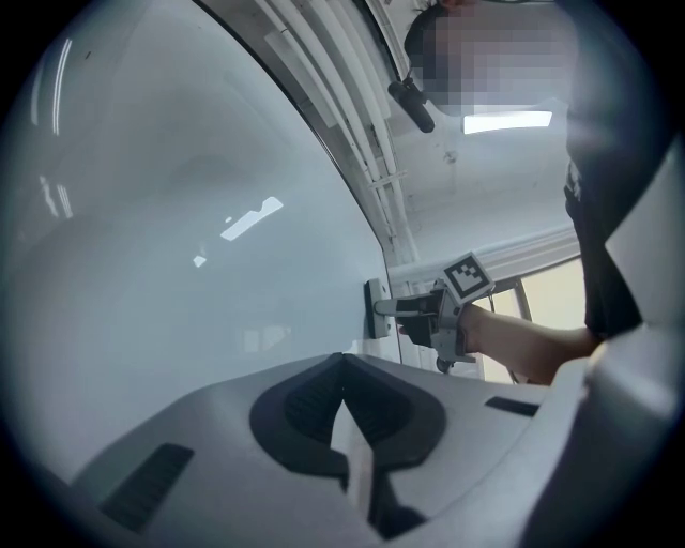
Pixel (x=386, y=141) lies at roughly 109.8 cm from the camera.
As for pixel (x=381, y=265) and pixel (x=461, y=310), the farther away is pixel (x=381, y=265).
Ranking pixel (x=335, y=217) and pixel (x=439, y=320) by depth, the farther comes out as pixel (x=335, y=217).
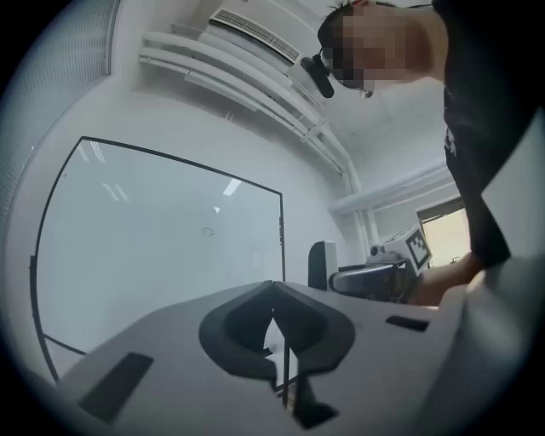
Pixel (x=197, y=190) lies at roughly 52.6 cm from the camera.
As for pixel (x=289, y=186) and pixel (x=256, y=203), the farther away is pixel (x=289, y=186).
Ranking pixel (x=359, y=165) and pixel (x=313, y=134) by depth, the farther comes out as pixel (x=359, y=165).
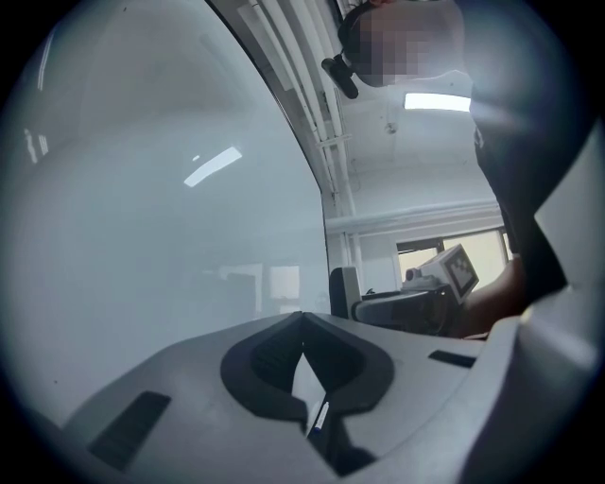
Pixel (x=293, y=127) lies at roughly 145.8 cm from the camera.
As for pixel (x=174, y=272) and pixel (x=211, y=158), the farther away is pixel (x=211, y=158).
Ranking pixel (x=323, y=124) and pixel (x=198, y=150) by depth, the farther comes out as pixel (x=323, y=124).
